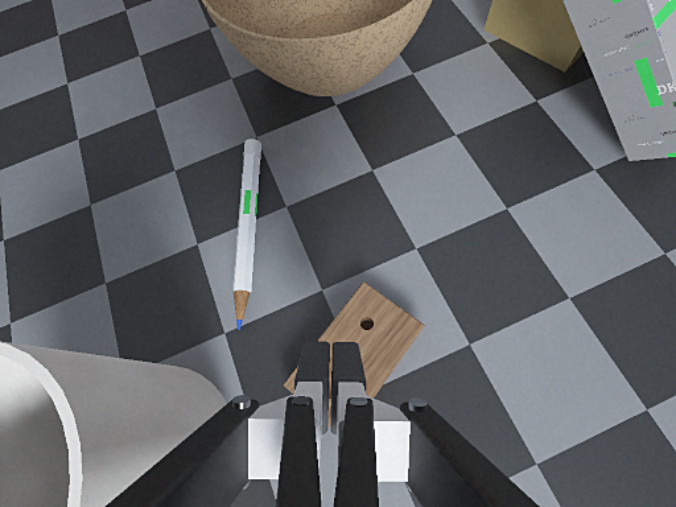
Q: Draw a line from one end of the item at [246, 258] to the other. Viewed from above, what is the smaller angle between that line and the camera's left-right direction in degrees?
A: 89
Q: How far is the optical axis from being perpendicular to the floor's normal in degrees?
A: 69
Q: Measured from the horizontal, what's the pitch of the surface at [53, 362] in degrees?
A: 90
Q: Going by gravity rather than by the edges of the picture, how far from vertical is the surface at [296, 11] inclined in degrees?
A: 37
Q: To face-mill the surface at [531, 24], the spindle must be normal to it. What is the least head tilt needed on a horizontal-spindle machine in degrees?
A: 0
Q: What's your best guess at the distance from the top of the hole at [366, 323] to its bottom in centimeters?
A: 0.9
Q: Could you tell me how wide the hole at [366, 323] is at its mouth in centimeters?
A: 0.7
